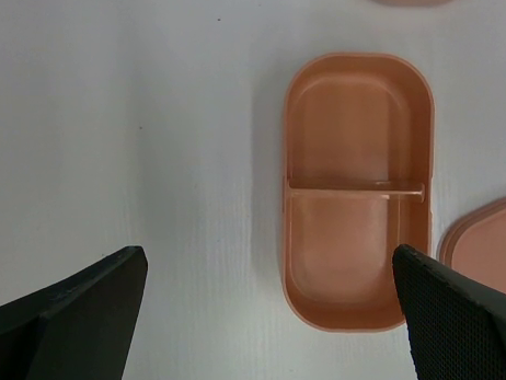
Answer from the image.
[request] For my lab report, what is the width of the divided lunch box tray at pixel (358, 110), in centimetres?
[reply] 10.2
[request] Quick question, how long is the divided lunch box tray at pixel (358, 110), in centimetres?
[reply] 19.4
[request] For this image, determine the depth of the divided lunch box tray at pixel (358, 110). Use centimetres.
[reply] 32.2
